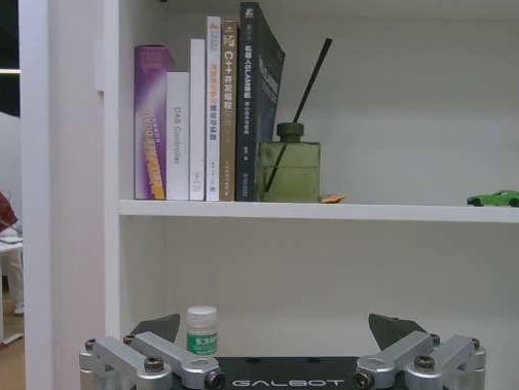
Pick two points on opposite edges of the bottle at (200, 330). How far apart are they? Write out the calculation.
True size ≈ 4.0 cm
Edges: (186, 330), (217, 330)
Size in pixels = 217 - 186 = 31 px
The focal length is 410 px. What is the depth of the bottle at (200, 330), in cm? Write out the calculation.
Depth = focal length · true size / size in pixels = 410 · 4.0 / 31 = 52.9 cm
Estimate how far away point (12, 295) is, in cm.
374.3
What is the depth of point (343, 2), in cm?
65.2
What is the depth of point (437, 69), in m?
0.707
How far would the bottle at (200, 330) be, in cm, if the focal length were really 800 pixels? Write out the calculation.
Depth = focal length · true size / size in pixels = 800 · 4.0 / 31 = 103.2 cm
